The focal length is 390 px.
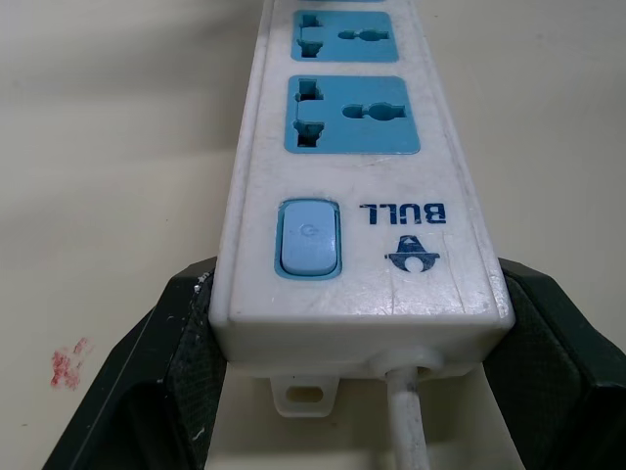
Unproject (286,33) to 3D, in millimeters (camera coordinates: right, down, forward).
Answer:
(-9, -66, 125)

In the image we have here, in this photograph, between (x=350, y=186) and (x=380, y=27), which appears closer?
(x=350, y=186)

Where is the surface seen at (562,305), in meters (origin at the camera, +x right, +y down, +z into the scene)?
(0.044, 0.012, 0.067)

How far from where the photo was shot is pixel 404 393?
74 millimetres

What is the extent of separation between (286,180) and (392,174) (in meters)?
0.024

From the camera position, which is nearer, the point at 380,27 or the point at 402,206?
the point at 402,206

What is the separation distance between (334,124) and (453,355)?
61mm

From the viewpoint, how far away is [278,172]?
0.287 feet

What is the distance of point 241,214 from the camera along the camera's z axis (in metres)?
0.082

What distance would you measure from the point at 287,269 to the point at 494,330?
1.56 inches

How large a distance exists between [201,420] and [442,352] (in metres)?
0.047

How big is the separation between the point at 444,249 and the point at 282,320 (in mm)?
34

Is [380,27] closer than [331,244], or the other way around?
[331,244]

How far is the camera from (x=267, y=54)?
0.119 metres

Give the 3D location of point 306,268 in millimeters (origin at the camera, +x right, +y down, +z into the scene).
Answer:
(-1, 6, 73)

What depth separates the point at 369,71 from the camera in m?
0.112

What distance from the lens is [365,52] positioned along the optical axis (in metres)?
0.118

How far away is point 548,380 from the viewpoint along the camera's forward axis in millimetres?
64

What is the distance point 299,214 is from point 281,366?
32 mm

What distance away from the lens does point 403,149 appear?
0.092m

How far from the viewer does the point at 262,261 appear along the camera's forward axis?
7.4cm
